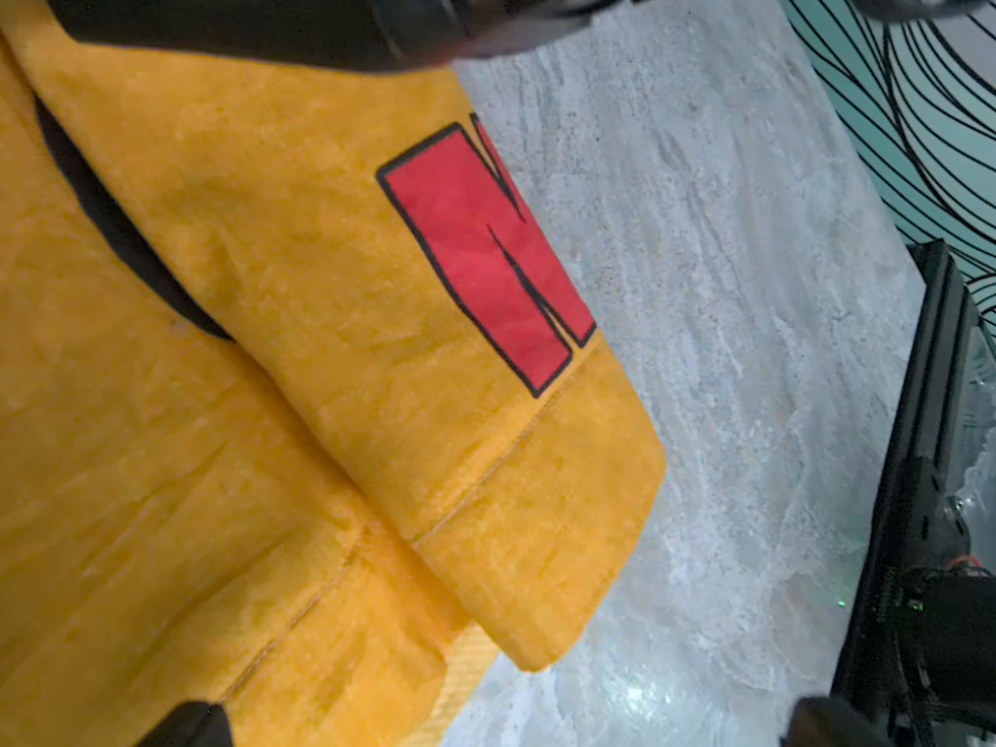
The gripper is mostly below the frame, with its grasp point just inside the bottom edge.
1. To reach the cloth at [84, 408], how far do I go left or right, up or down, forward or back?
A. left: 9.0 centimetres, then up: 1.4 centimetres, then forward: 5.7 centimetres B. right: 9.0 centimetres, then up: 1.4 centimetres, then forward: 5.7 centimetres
A
